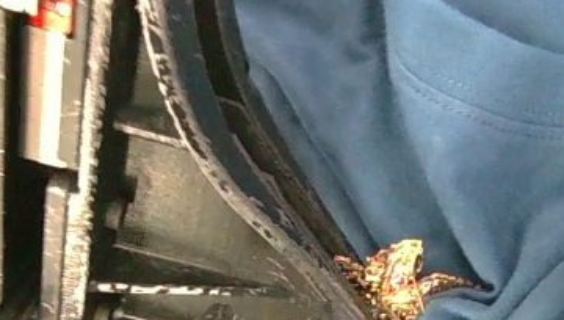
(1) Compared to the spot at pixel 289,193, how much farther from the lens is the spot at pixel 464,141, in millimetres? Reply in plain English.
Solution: How much farther the spot at pixel 464,141 is than the spot at pixel 289,193 from the camera: 29 mm.
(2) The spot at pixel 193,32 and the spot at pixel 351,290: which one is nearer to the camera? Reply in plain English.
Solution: Of the spot at pixel 351,290 and the spot at pixel 193,32, the one nearer the lens is the spot at pixel 193,32.
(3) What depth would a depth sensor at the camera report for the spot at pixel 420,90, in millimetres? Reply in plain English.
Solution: The distance from the camera to the spot at pixel 420,90 is 189 mm.
